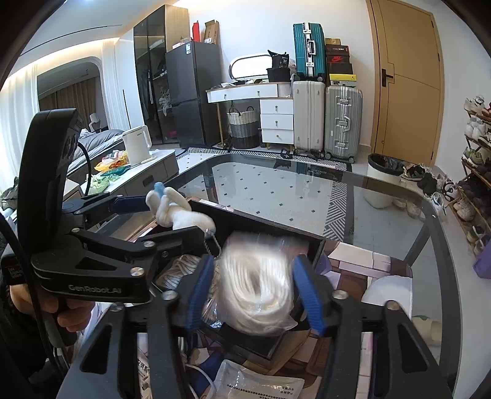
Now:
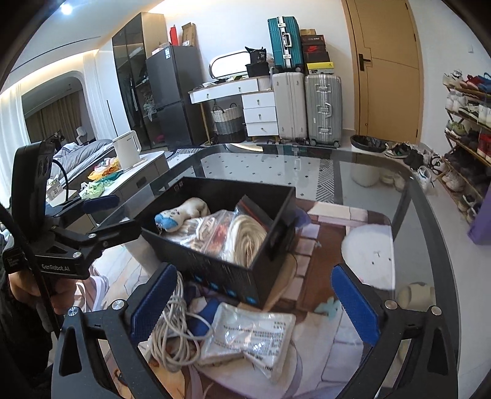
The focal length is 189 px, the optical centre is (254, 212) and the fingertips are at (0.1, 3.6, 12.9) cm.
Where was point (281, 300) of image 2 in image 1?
[291, 362]
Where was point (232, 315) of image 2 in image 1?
[236, 374]
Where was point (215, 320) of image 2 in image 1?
[217, 377]
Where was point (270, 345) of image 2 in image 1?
out of view
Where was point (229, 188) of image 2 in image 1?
[251, 223]
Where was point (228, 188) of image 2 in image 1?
[250, 223]
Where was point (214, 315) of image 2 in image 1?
[217, 372]
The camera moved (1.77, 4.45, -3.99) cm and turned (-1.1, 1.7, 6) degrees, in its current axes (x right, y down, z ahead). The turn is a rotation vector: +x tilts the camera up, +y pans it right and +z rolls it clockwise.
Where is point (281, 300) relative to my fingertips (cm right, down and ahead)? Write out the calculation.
Match in image 1: (291, 362)
Lens distortion: too large to triangulate
Estimated depth ~ 17.9 cm
Right of the camera ~ 2.8 cm
Down from the camera ~ 9.1 cm
Offset = (right, down, depth) - fingertips = (2.8, 9.1, 17.9) - (0.1, 3.6, 12.9) = (2.7, 5.5, 5.0) cm
If I closed now, would that point be between the fingertips? no
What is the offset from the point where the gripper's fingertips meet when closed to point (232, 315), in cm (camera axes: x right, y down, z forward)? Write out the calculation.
Match in image 1: (236, 374)
Lens distortion: too large to triangulate
Estimated depth ~ 16.6 cm
Right of the camera ~ -2.2 cm
Down from the camera ~ 10.2 cm
Offset = (right, down, depth) - fingertips = (-2.2, 10.2, 16.6) - (0.1, 3.6, 12.9) = (-2.3, 6.6, 3.7) cm
If I closed now, would that point be between the fingertips? no
